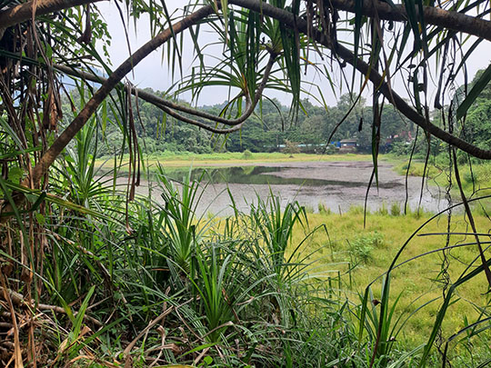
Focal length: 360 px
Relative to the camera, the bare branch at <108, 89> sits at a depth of 7.8ft.
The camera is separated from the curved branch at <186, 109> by 9.4ft.
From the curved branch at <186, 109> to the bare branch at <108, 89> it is 2.2ft.
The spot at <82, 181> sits 12.4ft from the camera.
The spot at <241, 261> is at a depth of 12.8ft.
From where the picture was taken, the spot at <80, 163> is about 12.6ft away.
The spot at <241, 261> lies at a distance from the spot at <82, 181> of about 6.2ft.
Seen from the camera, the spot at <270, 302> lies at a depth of 12.5ft.
